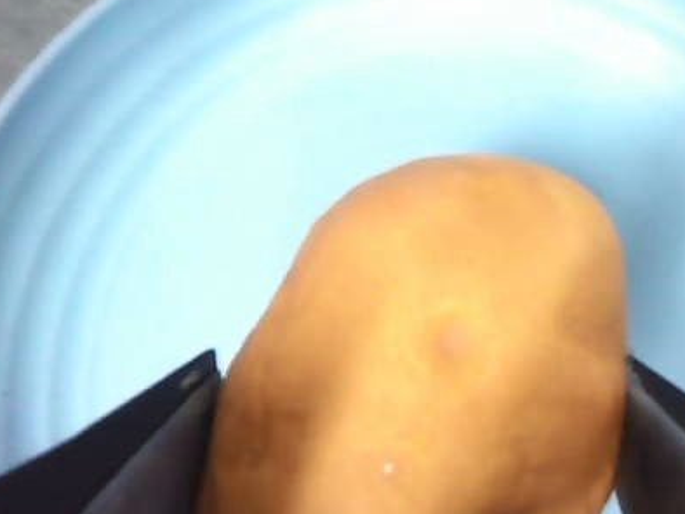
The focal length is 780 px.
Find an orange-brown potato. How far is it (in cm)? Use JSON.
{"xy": [426, 362], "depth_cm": 10.0}
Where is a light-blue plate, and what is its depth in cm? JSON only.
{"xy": [362, 33], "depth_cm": 17.4}
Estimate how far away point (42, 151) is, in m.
0.166
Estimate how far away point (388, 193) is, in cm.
12.1
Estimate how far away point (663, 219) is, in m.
0.163
